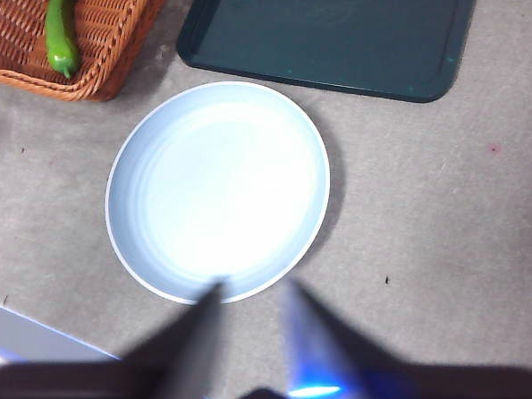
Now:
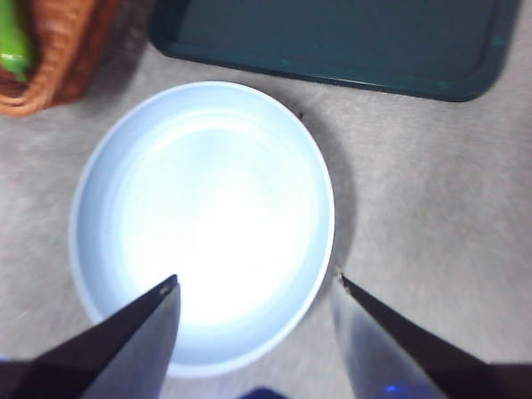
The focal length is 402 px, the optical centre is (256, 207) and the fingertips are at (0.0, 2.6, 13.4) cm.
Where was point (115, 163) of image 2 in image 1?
[145, 145]
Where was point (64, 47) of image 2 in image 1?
[111, 48]
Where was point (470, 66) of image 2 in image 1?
[431, 76]
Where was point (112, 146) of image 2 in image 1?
[143, 131]
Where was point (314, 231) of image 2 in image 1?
[312, 197]
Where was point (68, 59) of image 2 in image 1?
[115, 58]
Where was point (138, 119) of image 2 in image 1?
[167, 110]
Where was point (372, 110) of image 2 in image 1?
[357, 108]
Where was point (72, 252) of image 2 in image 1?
[107, 222]
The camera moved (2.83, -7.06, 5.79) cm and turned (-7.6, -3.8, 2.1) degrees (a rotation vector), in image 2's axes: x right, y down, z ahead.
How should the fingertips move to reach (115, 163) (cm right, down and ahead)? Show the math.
In image 1: (145, 145)
Lens distortion: small
Corrected for the turn = (145, 145) rotated by (7.6, 3.8, -2.1) degrees = (167, 94)
Disparity in y = 94 − 163 = -69 px
Pixels from centre = 94 − 207 = -113 px
Depth = (focal length × move down − pixels from centre × move ahead) / disparity = (402 × (-7.06) − (-113) × 5.79) / (-69) = (-2838.12 − (-654.27)) / (-69) = -2183.85 / (-69) = 31.6 cm
Right of the camera = (x − centre x) × depth / focal length = (115 − 256) × 31.6 / 402 = -11.1 cm
Down from the camera = (y − centre y) × depth / focal length = (163 − 207) × 31.6 / 402 = -3.5 cm
From the fingertips = (right, down, depth) − fingertips = (-11.1, -3.5, 31.6) − (0.0, 2.6, 13.4) = (-11.1, -6.1, 18.2) cm
Would closing now pinch that exact spot? no
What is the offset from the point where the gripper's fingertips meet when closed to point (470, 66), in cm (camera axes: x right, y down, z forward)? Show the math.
In image 1: (431, 76)
Lens distortion: small
Corrected for the turn = (431, 76) rotated by (7.6, 3.8, -2.1) degrees = (468, 1)
Disparity in y = 1 − 66 = -65 px
Pixels from centre = 1 − 207 = -206 px
Depth = (focal length × move down − pixels from centre × move ahead) / disparity = (402 × (-7.06) − (-206) × 5.79) / (-65) = (-2838.12 − (-1192.74)) / (-65) = -1645.38 / (-65) = 25.3 cm
Right of the camera ≈ 13.3 cm
Down from the camera ≈ -8.8 cm
From the fingertips = (right, down, depth) − fingertips = (13.3, -8.8, 25.3) − (0.0, 2.6, 13.4) = (13.3, -11.4, 11.9) cm
Would closing now pinch that exact spot? no
